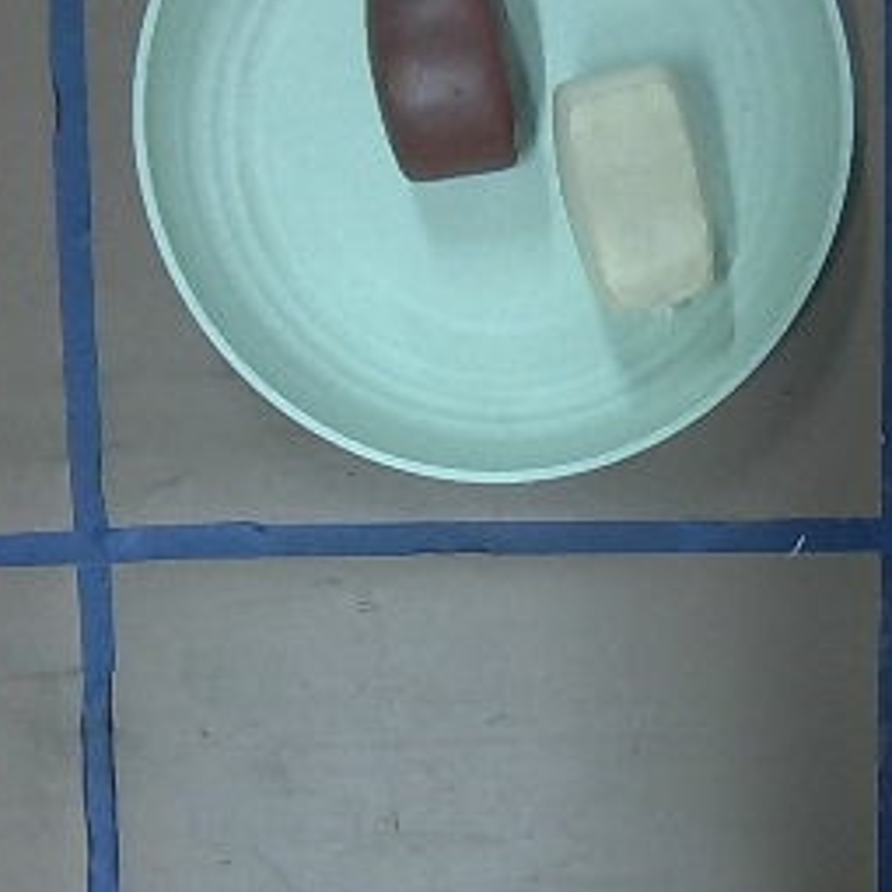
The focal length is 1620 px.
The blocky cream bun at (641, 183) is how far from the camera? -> Approx. 17.0 inches
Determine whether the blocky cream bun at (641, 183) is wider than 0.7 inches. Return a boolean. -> True
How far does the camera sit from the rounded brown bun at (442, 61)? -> Approx. 16.9 inches
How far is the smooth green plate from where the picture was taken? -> Approx. 18.5 inches
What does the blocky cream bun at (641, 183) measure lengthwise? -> Approx. 2.6 inches
